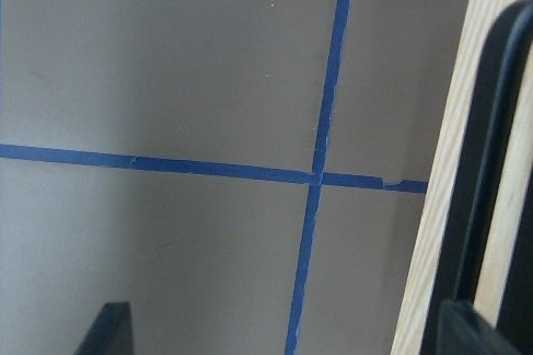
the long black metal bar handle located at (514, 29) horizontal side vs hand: right
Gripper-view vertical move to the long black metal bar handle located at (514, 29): up
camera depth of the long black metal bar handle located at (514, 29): 0.129 m
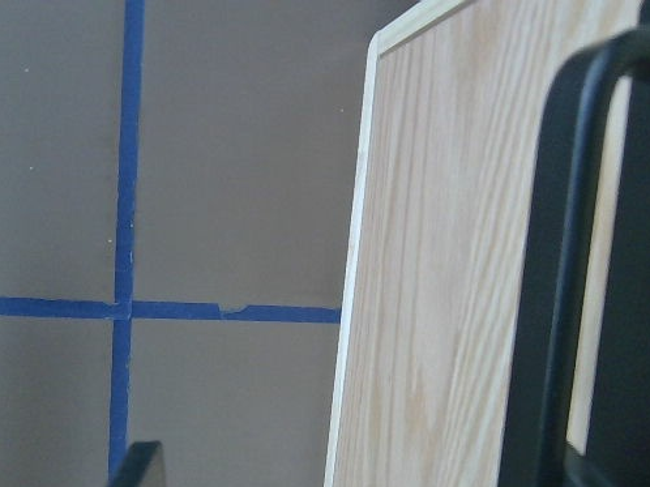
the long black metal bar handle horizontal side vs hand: right
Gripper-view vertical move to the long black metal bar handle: up
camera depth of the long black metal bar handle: 0.129 m
